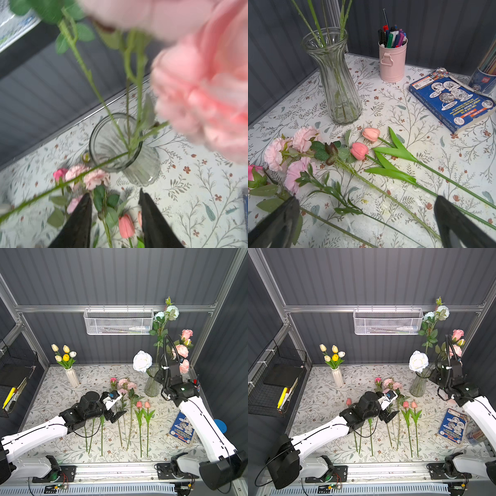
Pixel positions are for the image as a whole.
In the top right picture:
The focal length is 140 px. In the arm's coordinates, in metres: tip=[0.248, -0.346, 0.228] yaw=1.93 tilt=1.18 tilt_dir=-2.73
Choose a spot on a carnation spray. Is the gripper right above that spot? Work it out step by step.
Carnation spray: pixel (287, 150)
Where the gripper would land: (380, 232)
Offset right in the image ~ -0.212 m
Offset up in the image ~ 0.149 m
Image right, in the arm's axes = (cos(yaw), sin(yaw)) = (cos(1.93), sin(1.93)) = (-0.352, 0.936)
Image up, in the arm's axes = (-sin(yaw), cos(yaw)) = (-0.936, -0.352)
Move = offset right * image right + offset up * image up = -0.212 * (-0.352, 0.936) + 0.149 * (-0.936, -0.352) = (-0.065, -0.251) m
Target = tip + move = (0.248, -0.346) + (-0.065, -0.251) = (0.183, -0.597) m
Distance to move = sqrt((-0.065)**2 + (-0.251)**2) = 0.259 m
Lined up (within 0.02 m)? 0.259 >= 0.02, so no
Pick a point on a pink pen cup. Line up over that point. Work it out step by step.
Pink pen cup: pixel (392, 58)
Where the gripper would land: (380, 232)
Offset right in the image ~ 0.072 m
Offset up in the image ~ 0.410 m
Image right, in the arm's axes = (cos(yaw), sin(yaw)) = (cos(1.93), sin(1.93)) = (-0.352, 0.936)
Image up, in the arm's axes = (-sin(yaw), cos(yaw)) = (-0.936, -0.352)
Move = offset right * image right + offset up * image up = 0.072 * (-0.352, 0.936) + 0.410 * (-0.936, -0.352) = (-0.409, -0.077) m
Target = tip + move = (0.248, -0.346) + (-0.409, -0.077) = (-0.161, -0.423) m
Distance to move = sqrt((-0.409)**2 + (-0.077)**2) = 0.416 m
Already lined up (within 0.02 m)? 0.416 >= 0.02, so no
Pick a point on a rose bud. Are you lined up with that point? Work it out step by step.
Rose bud: pixel (249, 174)
Where the gripper would land: (380, 232)
Offset right in the image ~ -0.285 m
Offset up in the image ~ 0.097 m
Image right, in the arm's axes = (cos(yaw), sin(yaw)) = (cos(1.93), sin(1.93)) = (-0.352, 0.936)
Image up, in the arm's axes = (-sin(yaw), cos(yaw)) = (-0.936, -0.352)
Move = offset right * image right + offset up * image up = -0.285 * (-0.352, 0.936) + 0.097 * (-0.936, -0.352) = (0.010, -0.301) m
Target = tip + move = (0.248, -0.346) + (0.010, -0.301) = (0.258, -0.647) m
Distance to move = sqrt(0.010**2 + (-0.301)**2) = 0.301 m
Lined up (within 0.02 m)? 0.301 >= 0.02, so no
